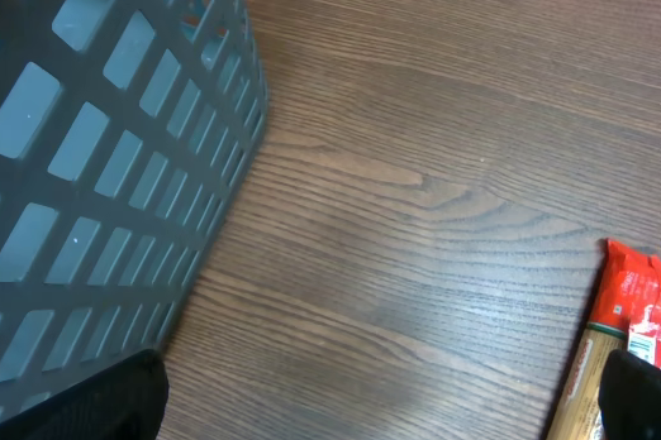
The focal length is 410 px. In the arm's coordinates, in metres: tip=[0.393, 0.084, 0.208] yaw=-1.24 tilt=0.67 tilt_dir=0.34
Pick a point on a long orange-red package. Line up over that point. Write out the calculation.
Long orange-red package: at (645, 296)
Where the gripper would land: (377, 335)
Error right in the image ≈ 0.180 m
Error up in the image ≈ 0.029 m
Image right, in the arm's axes = (cos(yaw), sin(yaw)) = (cos(-1.24), sin(-1.24)) = (0.325, -0.946)
Image up, in the arm's axes = (-sin(yaw), cos(yaw)) = (0.946, 0.325)
Move = error right × image right + error up × image up = 0.180 × (0.325, -0.946) + 0.029 × (0.946, 0.325) = (0.086, -0.161) m
Target = tip + move = (0.393, 0.084) + (0.086, -0.161) = (0.479, -0.077) m
Distance to move = √(0.086² + (-0.161)²) = 0.183 m
Lined up already (within 0.02 m)? 0.183 ≥ 0.02, so no
